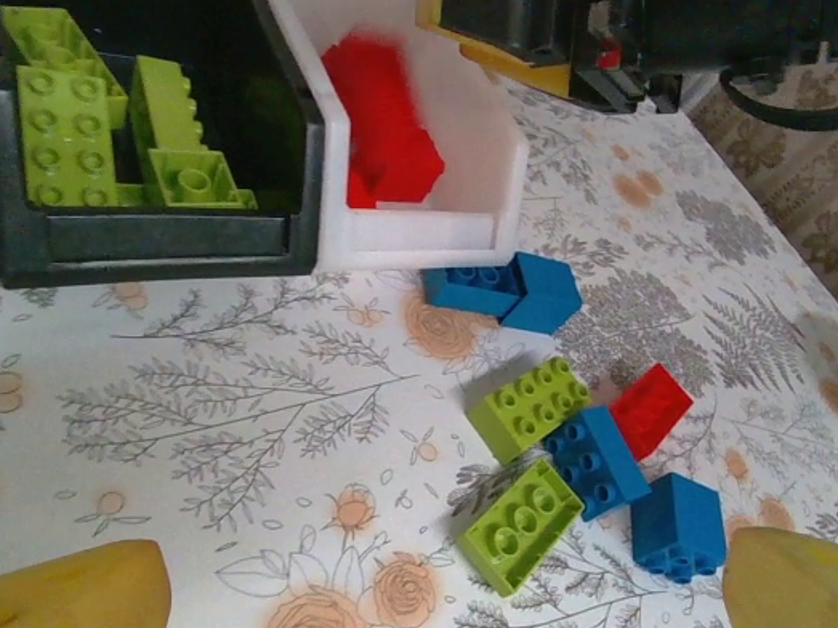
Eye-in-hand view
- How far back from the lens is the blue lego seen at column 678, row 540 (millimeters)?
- 289 millimeters
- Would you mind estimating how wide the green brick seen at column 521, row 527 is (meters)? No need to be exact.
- 0.03 meters
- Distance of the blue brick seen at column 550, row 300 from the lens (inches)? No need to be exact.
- 14 inches
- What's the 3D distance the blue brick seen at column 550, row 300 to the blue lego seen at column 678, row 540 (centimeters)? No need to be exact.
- 14 centimeters
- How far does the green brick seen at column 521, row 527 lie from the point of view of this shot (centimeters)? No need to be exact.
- 28 centimeters
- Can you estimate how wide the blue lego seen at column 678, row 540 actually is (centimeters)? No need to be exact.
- 4 centimeters
